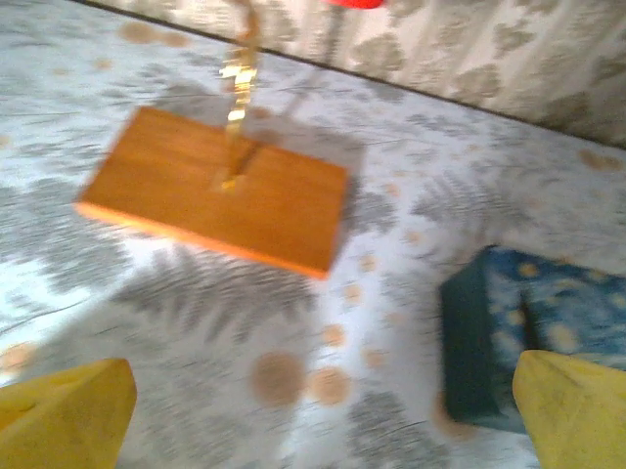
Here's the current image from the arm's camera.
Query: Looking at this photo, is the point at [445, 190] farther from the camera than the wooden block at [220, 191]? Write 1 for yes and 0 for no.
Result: 1
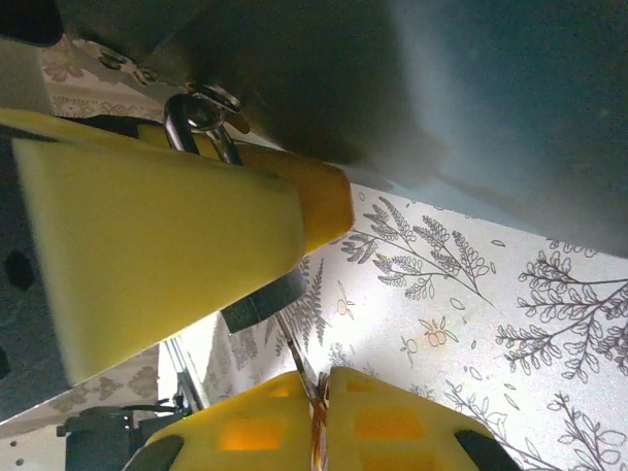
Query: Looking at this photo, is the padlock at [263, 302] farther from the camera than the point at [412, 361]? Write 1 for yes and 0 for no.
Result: 0
